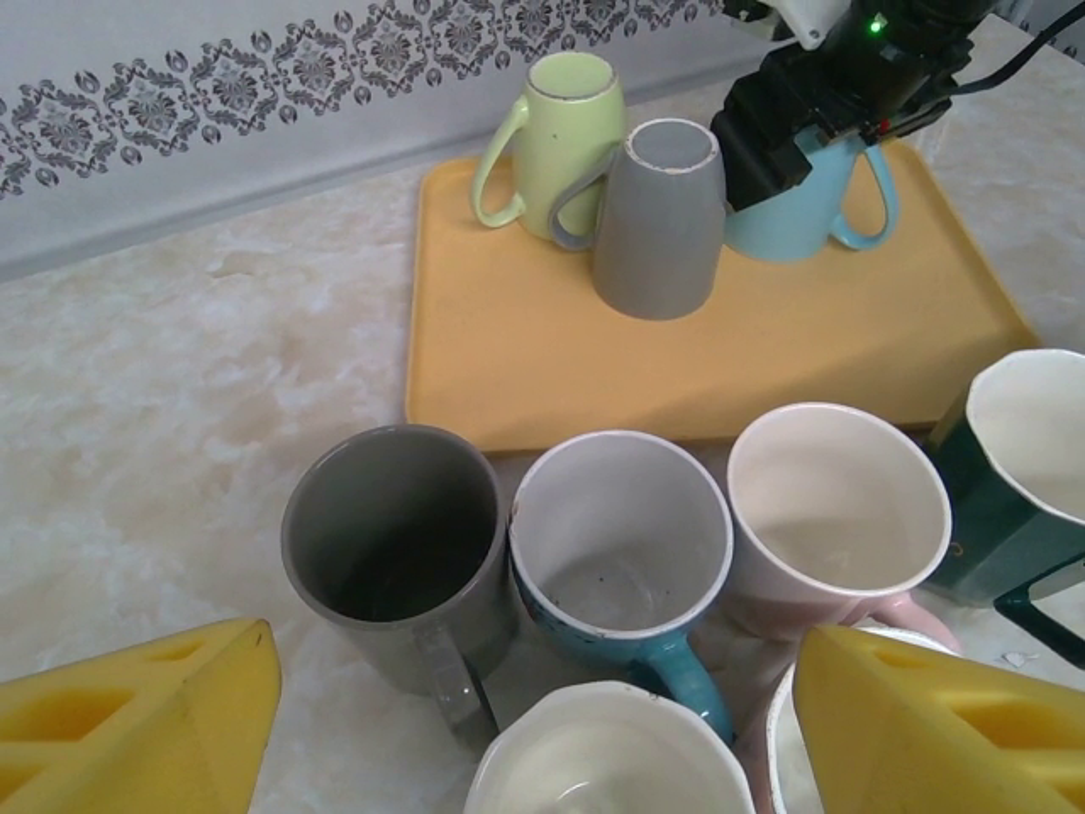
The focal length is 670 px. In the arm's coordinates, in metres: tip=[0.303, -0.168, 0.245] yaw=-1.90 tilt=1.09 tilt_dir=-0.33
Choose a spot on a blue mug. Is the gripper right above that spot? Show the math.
Blue mug: at (789, 228)
Where the gripper would land: (540, 797)
Gap right in the picture ≈ 0.164 m
Gap up in the picture ≈ 0.330 m
Picture right, in the arm's axes = (cos(yaw), sin(yaw)) = (cos(-1.90), sin(-1.90)) = (-0.323, -0.946)
Picture up, in the arm's axes = (-sin(yaw), cos(yaw)) = (0.946, -0.323)
Move = gap right · picture right + gap up · picture up = 0.164 · (-0.323, -0.946) + 0.330 · (0.946, -0.323) = (0.259, -0.262) m
Target = tip + move = (0.303, -0.168) + (0.259, -0.262) = (0.562, -0.430) m
Distance to move = √(0.259² + (-0.262)²) = 0.368 m
Lined up (within 0.02 m)? 0.368 ≥ 0.02, so no
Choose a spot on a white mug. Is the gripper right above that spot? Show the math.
White mug: at (604, 747)
Where the gripper would land: (540, 797)
Gap right in the picture ≈ 0.021 m
Gap up in the picture ≈ 0.015 m
Picture right, in the arm's axes = (cos(yaw), sin(yaw)) = (cos(-1.90), sin(-1.90)) = (-0.323, -0.946)
Picture up, in the arm's axes = (-sin(yaw), cos(yaw)) = (0.946, -0.323)
Move = gap right · picture right + gap up · picture up = 0.021 · (-0.323, -0.946) + 0.015 · (0.946, -0.323) = (0.007, -0.025) m
Target = tip + move = (0.303, -0.168) + (0.007, -0.025) = (0.310, -0.193) m
Distance to move = √(0.007² + (-0.025)²) = 0.026 m
Lined up (within 0.02 m)? 0.026 ≥ 0.02, so no
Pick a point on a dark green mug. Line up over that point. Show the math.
Dark green mug: at (1007, 445)
Where the gripper would land: (540, 797)
Gap right in the picture ≈ 0.210 m
Gap up in the picture ≈ 0.137 m
Picture right, in the arm's axes = (cos(yaw), sin(yaw)) = (cos(-1.90), sin(-1.90)) = (-0.323, -0.946)
Picture up, in the arm's axes = (-sin(yaw), cos(yaw)) = (0.946, -0.323)
Move = gap right · picture right + gap up · picture up = 0.210 · (-0.323, -0.946) + 0.137 · (0.946, -0.323) = (0.062, -0.243) m
Target = tip + move = (0.303, -0.168) + (0.062, -0.243) = (0.365, -0.411) m
Distance to move = √(0.062² + (-0.243)²) = 0.251 m
Already lined up (within 0.02 m)? 0.251 ≥ 0.02, so no
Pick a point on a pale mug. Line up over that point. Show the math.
Pale mug: at (567, 119)
Where the gripper would land: (540, 797)
Gap right in the picture ≈ 0.018 m
Gap up in the picture ≈ 0.356 m
Picture right, in the arm's axes = (cos(yaw), sin(yaw)) = (cos(-1.90), sin(-1.90)) = (-0.323, -0.946)
Picture up, in the arm's axes = (-sin(yaw), cos(yaw)) = (0.946, -0.323)
Move = gap right · picture right + gap up · picture up = 0.018 · (-0.323, -0.946) + 0.356 · (0.946, -0.323) = (0.331, -0.132) m
Target = tip + move = (0.303, -0.168) + (0.331, -0.132) = (0.634, -0.300) m
Distance to move = √(0.331² + (-0.132)²) = 0.356 m
Already lined up (within 0.02 m)? 0.356 ≥ 0.02, so no
